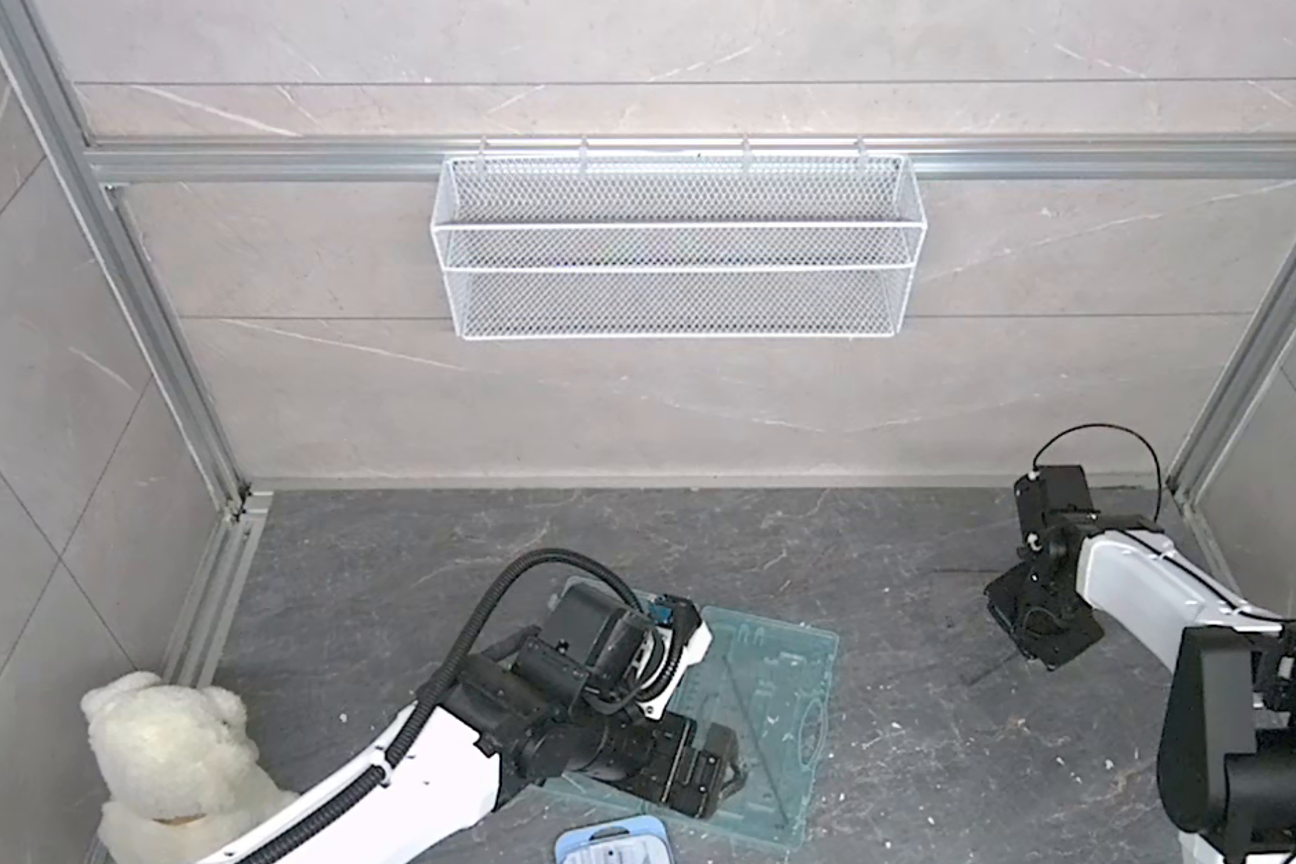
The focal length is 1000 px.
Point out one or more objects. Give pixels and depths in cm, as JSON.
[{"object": "white wire mesh basket", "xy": [795, 259], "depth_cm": 90.0}]
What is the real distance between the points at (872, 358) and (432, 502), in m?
0.548
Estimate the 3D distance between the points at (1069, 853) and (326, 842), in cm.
71.6
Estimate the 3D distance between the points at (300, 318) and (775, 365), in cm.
52.4
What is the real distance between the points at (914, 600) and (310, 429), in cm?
74.2
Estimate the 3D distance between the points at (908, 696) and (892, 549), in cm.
20.1
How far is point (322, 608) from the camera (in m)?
1.120
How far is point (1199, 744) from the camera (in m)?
0.595
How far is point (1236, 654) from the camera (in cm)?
59.6
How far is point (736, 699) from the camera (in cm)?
103.0
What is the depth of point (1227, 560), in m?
1.219
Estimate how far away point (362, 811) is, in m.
0.503
